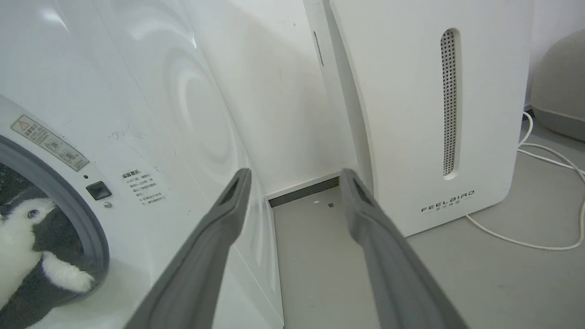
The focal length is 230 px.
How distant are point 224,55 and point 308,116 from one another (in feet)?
1.095

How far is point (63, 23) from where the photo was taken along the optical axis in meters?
0.187

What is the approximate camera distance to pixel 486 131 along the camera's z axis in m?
0.479

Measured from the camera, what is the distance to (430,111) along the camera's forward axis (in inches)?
17.16

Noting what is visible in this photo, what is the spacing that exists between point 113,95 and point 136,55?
0.098 m

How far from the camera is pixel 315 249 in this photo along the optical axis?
701 millimetres

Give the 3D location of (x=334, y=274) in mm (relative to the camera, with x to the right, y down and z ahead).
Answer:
(118, 308, 612)

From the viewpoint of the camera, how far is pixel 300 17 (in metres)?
0.673

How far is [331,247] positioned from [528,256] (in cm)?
47.3

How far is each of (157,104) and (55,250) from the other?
26.5 centimetres

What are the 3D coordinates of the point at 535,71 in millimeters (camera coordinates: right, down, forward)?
(917, -340, 790)

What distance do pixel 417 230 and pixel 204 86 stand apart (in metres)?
0.680

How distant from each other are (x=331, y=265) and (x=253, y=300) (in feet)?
1.009

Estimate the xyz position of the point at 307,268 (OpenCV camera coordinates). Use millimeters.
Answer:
(47, 311, 652)

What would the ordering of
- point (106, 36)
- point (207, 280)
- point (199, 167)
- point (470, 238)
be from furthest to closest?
point (470, 238) → point (199, 167) → point (106, 36) → point (207, 280)

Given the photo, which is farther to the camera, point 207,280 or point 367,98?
point 367,98

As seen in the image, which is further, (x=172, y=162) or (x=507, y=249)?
(x=507, y=249)

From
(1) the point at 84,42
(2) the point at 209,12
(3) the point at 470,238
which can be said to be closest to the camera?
(1) the point at 84,42

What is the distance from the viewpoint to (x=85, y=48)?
199 mm

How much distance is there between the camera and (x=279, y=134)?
2.676 feet

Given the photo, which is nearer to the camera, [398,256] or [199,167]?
[398,256]

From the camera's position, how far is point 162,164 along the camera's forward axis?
0.261m

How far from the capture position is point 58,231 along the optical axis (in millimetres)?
307
